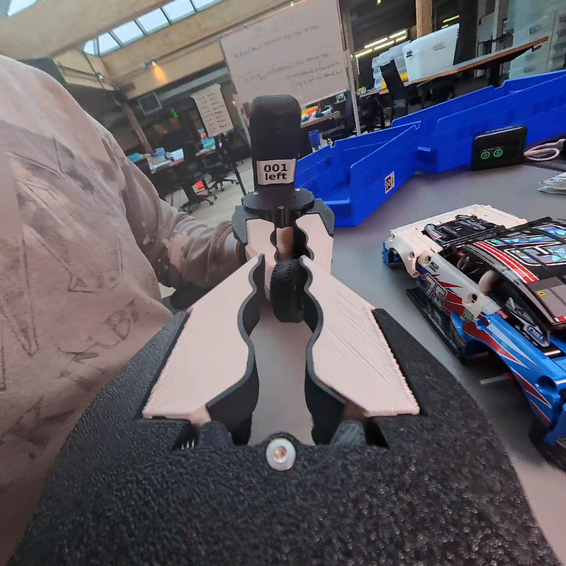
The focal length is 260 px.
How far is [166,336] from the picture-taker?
0.275ft

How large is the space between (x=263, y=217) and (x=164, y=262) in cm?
24.1

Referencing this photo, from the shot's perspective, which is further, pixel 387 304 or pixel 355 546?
pixel 387 304

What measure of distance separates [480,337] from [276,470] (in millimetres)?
178

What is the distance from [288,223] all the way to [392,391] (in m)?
0.214

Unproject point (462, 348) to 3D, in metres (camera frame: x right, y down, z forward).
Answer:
(0.132, 0.048, 0.194)

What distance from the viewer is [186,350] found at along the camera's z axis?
7.9 centimetres

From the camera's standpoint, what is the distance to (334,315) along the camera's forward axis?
3.65 inches

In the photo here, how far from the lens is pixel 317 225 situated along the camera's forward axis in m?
0.234

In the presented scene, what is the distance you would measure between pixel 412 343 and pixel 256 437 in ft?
0.553

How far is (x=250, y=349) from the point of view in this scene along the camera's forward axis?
0.079 m

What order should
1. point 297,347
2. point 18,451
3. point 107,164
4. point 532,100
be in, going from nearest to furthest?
1. point 18,451
2. point 297,347
3. point 107,164
4. point 532,100

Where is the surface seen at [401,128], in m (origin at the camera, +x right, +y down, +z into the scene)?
(0.254, -0.331, 0.568)

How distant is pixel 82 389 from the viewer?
207 mm

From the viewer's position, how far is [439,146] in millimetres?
518

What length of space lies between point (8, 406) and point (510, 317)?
0.316m

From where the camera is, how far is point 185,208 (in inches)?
190.00

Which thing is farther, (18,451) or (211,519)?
(18,451)

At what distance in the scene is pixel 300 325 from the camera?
29.4 cm

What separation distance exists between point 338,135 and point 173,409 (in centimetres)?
463.8

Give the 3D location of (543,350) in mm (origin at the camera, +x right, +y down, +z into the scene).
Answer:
(142, 37, 143)

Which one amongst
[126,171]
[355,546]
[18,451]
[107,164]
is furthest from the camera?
[126,171]

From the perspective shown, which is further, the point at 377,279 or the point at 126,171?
the point at 126,171
